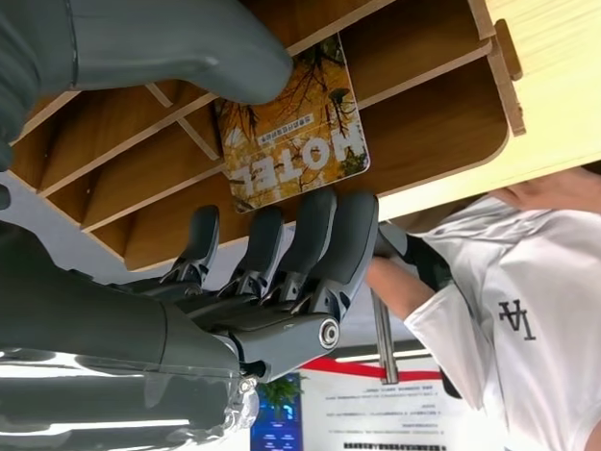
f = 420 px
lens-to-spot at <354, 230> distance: 14.3 cm
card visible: yes
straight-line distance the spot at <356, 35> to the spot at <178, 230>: 11.1 cm
